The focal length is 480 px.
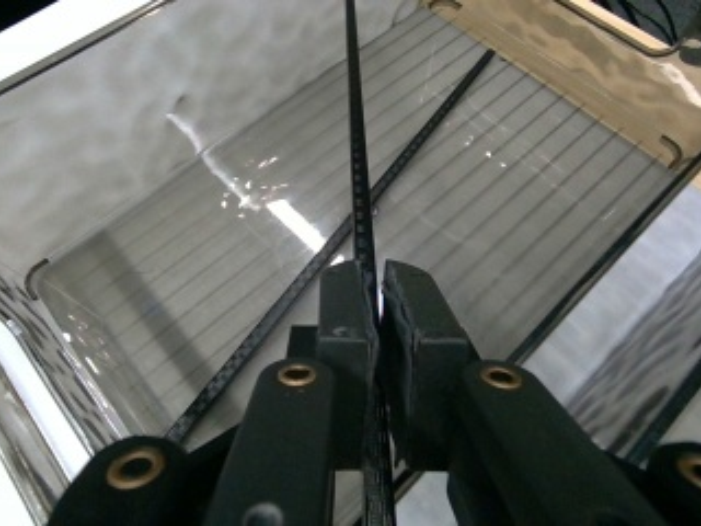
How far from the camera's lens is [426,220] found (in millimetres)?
205

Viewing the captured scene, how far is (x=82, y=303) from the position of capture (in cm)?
18.7

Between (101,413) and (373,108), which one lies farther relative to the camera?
(373,108)

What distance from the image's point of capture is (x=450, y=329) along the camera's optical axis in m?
0.08

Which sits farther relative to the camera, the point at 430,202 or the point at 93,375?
the point at 430,202

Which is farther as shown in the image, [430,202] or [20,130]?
[430,202]

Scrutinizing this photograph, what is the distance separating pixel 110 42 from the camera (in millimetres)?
151

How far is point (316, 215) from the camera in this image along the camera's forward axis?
204 millimetres

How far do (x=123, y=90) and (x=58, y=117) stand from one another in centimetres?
2.4

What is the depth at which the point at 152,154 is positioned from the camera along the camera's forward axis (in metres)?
0.19

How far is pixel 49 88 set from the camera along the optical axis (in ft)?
0.48

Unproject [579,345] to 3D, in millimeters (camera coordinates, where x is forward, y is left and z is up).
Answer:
(183, -85, -31)

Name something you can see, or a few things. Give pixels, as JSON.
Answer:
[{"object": "thin black chopstick", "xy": [358, 165]}]

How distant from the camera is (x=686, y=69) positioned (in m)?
0.20

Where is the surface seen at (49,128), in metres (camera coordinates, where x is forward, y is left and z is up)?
(0.154, 0.102, 0.045)

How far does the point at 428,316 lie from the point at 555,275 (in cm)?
13.3

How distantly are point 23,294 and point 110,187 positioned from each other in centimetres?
5.3

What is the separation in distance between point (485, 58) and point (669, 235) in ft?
0.39
